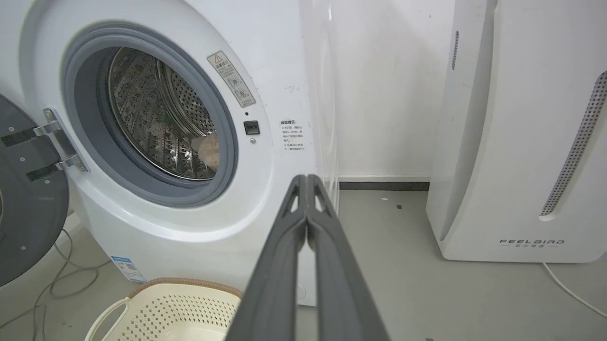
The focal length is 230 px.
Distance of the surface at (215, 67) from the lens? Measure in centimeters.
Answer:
~32.4 centimeters
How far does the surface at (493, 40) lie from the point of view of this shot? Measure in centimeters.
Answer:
~37.8 centimeters
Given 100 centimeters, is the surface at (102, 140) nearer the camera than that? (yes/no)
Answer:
yes
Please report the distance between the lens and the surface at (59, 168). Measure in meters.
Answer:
~0.449 meters
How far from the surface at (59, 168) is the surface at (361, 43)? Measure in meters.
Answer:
~0.821 meters
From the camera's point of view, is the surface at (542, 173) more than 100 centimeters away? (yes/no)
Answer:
no
